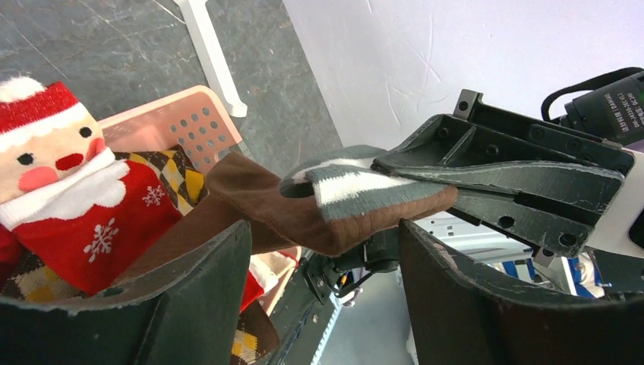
Input: From where this photo was taken, how far away is pixel column 359, row 235?
Output: approximately 0.132 m
Input: When you look at this photo, can you tell me which of the two, pixel column 336, row 93 or the Santa sock at column 68, row 175, is positioned farther away from the camera that took it?
Output: pixel column 336, row 93
Input: From the viewpoint of this shot, is pixel column 408, row 80 under 0.96 m away?
Output: yes
Input: Figure out whether pixel column 311, row 182 or pixel column 183, row 92 is nearer the camera.
Output: pixel column 311, row 182
Input: Is pixel column 403, row 99 or is pixel column 48, row 75 the farther one from the camera?
Output: pixel column 403, row 99
